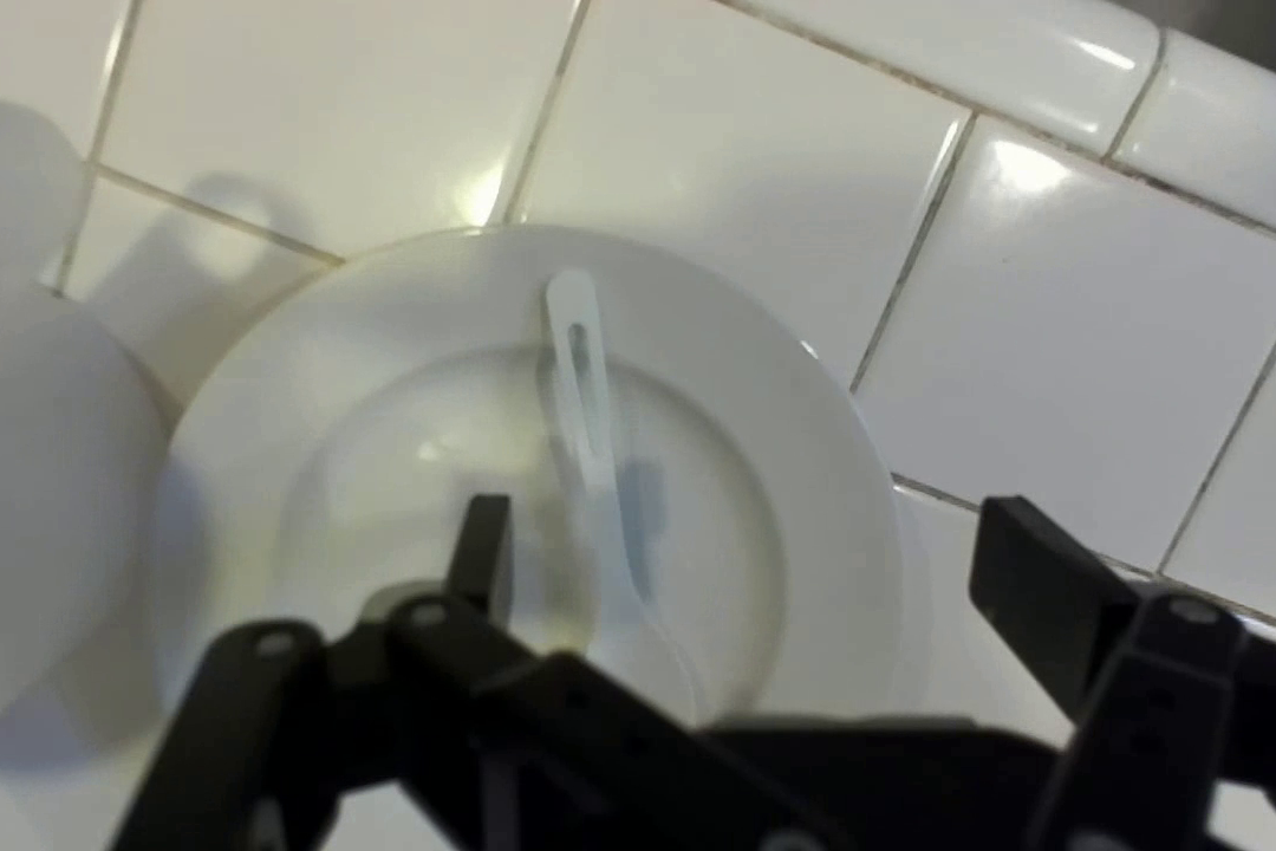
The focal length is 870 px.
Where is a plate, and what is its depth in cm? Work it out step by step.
Position in the image: (370, 415)
Edges: (168, 461), (887, 477)
Size in pixels = sqrt((887 - 168)**2 + (477 - 461)**2) = 719 px
Real size ~ 19.7 cm
Depth = focal length * real size / size in pixels = 870 * 19.7 / 719 = 23.8 cm
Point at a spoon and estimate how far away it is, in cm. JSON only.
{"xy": [632, 648], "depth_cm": 24.8}
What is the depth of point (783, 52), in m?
0.24
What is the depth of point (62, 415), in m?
0.21
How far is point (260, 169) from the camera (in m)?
0.24
